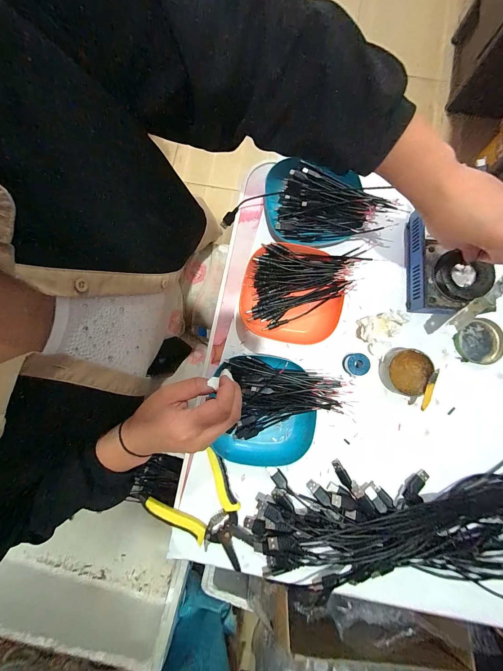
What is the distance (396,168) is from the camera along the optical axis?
25.1cm

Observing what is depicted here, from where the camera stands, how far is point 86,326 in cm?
23.7

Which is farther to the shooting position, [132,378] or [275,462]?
[275,462]

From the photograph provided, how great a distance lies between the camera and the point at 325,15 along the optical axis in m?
0.208

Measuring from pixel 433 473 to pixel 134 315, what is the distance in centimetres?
43.5

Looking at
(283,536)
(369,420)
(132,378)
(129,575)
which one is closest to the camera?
(132,378)

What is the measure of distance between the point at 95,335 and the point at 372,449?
0.375m

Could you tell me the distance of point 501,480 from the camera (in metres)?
0.367

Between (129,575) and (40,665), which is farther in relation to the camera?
(129,575)

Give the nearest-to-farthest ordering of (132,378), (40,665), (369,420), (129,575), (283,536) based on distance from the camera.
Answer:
(132,378) < (283,536) < (369,420) < (40,665) < (129,575)

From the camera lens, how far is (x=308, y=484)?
370 millimetres

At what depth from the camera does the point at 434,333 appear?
0.391 m

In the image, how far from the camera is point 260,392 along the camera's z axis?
0.357 m

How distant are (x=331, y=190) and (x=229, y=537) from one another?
0.498 m

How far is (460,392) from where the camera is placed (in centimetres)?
38.1

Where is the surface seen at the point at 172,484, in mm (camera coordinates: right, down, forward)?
(-191, 352, 645)

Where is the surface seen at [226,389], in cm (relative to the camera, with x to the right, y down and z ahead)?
(-2.6, 5.3, 26.6)

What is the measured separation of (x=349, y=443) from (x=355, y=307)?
0.193 m

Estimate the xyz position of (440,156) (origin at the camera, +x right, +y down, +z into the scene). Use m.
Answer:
(0.172, -0.165, 0.238)

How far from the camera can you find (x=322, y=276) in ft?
1.200

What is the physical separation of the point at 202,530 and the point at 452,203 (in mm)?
472

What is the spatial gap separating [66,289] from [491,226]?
1.255ft
